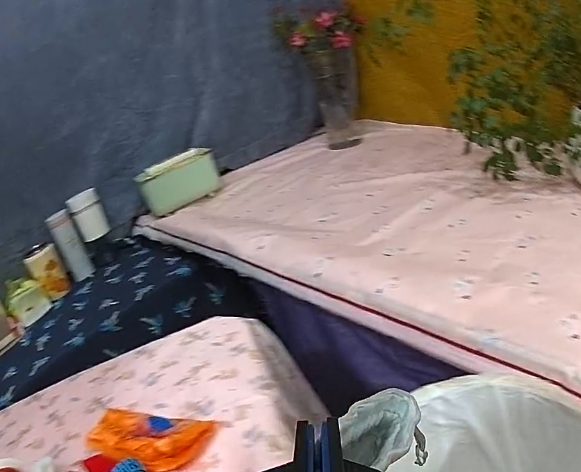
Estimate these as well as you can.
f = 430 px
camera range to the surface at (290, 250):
62.1 centimetres
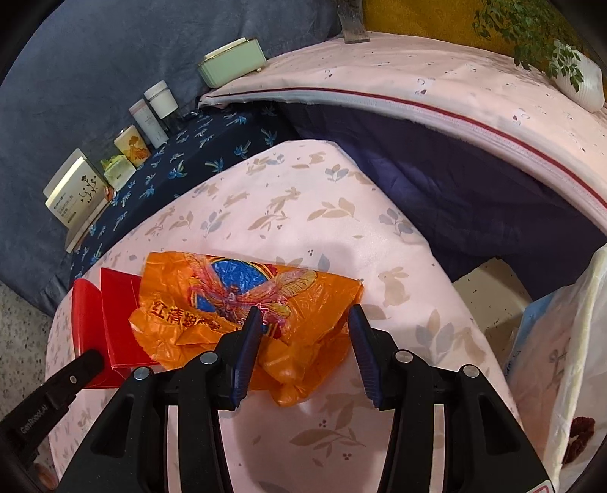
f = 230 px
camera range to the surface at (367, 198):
16.9 centimetres
